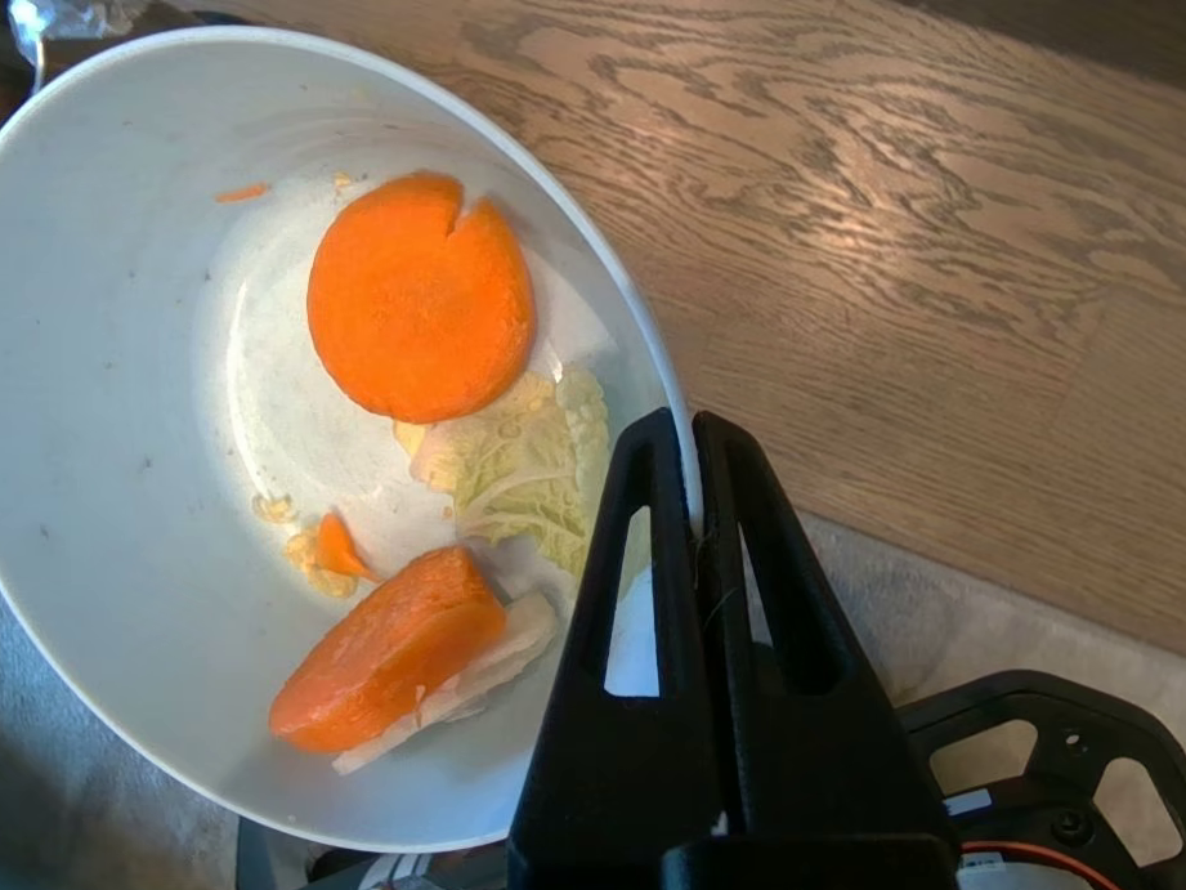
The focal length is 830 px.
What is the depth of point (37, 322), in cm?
13.2
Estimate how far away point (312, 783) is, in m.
0.142
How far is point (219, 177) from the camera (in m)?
0.135
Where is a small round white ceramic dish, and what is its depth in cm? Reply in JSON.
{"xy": [128, 425], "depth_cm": 15.0}
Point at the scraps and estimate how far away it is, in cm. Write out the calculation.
Pixel: (421, 300)
Opposite edges: (380, 185), (457, 416)
Apparent size = √((457 − 380)² + (416 − 185)²) = 243 px
Real size ≈ 4.1 cm
Distance = focal length × real size ÷ apparent size = 830 × 4.1 ÷ 243 = 14.0 cm
